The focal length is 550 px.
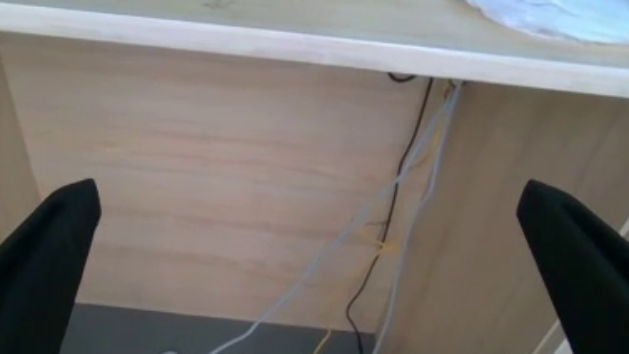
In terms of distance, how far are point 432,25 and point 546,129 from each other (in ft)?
1.03

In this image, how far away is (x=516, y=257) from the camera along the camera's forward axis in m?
0.64

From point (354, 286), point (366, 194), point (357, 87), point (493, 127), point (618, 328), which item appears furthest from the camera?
point (354, 286)

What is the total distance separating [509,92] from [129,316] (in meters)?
0.98

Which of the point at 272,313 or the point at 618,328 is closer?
the point at 618,328

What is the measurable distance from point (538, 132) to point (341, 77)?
359mm

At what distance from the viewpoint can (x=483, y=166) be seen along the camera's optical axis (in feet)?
2.53

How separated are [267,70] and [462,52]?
60.2 centimetres

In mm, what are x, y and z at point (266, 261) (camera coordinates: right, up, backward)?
(-105, -181, -1165)

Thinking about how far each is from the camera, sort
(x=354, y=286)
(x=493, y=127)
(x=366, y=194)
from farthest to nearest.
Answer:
(x=354, y=286)
(x=366, y=194)
(x=493, y=127)

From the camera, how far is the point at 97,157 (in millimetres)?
994

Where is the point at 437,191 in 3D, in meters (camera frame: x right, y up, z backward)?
(0.204, -0.025, -0.936)

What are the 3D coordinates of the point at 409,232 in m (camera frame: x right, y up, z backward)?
(0.182, -0.109, -1.072)

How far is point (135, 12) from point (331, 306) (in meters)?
1.01

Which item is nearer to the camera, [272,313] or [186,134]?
[186,134]

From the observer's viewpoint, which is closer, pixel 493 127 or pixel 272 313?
pixel 493 127

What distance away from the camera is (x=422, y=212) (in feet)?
3.30

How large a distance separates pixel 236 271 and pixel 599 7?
0.95m

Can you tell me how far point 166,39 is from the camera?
0.32m

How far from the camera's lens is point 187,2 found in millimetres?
342

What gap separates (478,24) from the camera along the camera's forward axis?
1.222ft

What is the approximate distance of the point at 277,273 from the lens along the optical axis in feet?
3.89

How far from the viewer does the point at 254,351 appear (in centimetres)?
123.2
